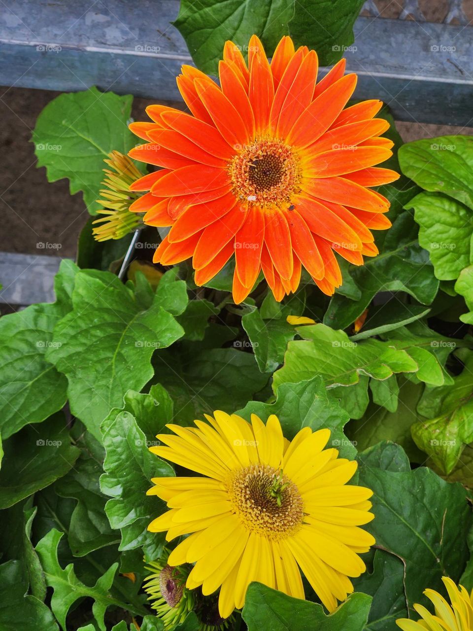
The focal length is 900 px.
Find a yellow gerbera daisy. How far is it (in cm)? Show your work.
Location: (261, 509)
Edge pixels: (150, 448), (364, 564)
Apparent size = sqrt((364 - 150)**2 + (564 - 448)**2) = 243 px
True size ~ 8.6 cm
Depth = focal length * true size / apparent size = 900 * 8.6 / 243 = 31.9 cm
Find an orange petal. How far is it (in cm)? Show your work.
Location: (260, 90)
Edge pixels: (259, 51), (262, 132)
Apparent size = sqrt((262 - 259)**2 + (132 - 51)**2) = 81 px
True size ~ 3.0 cm
Depth = focal length * true size / apparent size = 900 * 3.0 / 81 = 33.3 cm
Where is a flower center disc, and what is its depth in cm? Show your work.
Location: (266, 502)
Edge pixels: (236, 471), (295, 531)
Apparent size = sqrt((295 - 236)**2 + (531 - 471)**2) = 84 px
True size ~ 3.0 cm
Depth = focal length * true size / apparent size = 900 * 3.0 / 84 = 32.1 cm
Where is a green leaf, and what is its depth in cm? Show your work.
Location: (109, 344)
Edge pixels: (80, 418), (129, 290)
Apparent size = sqrt((129 - 80)**2 + (418 - 290)**2) = 137 px
True size ~ 5.5 cm
Depth = focal length * true size / apparent size = 900 * 5.5 / 137 = 36.1 cm
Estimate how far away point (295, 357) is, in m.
0.359
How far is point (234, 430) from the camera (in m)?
0.321
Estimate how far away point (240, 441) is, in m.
0.323
